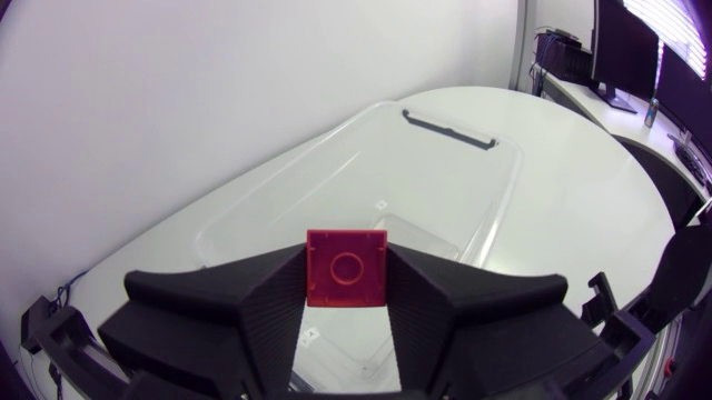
Is the gap between the camera and point (253, 55) smaller than 200 millimetres?
=> No
distance from point (253, 55) to point (342, 220)? Measure in mm.
=> About 354 millimetres
In terms of distance from the camera, does point (138, 229) exceed point (342, 220)?
=> Yes
